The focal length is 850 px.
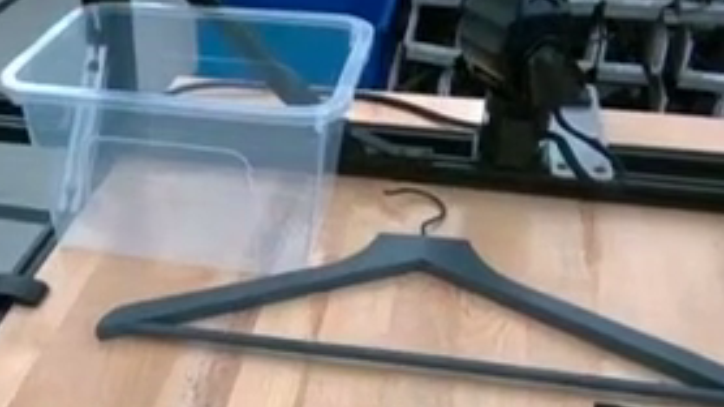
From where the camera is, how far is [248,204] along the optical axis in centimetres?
63.0

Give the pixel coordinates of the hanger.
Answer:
(444, 316)

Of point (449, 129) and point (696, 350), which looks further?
point (449, 129)

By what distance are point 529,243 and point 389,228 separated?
0.370 ft

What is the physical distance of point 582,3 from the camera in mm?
2428

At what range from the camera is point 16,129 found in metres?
0.826

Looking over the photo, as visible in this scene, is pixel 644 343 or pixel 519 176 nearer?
pixel 644 343

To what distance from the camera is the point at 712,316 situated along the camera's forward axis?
0.658 metres

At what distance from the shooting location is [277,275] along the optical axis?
65.3 centimetres

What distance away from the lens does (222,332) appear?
1.938ft

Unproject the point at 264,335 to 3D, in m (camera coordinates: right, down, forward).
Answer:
(-0.070, 0.094, 0.599)

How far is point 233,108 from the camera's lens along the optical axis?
0.576 meters

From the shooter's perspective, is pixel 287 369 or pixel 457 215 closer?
pixel 287 369

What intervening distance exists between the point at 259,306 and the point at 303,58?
232mm

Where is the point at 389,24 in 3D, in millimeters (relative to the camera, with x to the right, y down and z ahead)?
(62, -501, 2541)

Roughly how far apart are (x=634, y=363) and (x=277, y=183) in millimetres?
272

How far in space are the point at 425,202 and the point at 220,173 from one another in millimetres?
223

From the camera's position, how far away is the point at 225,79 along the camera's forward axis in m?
0.761
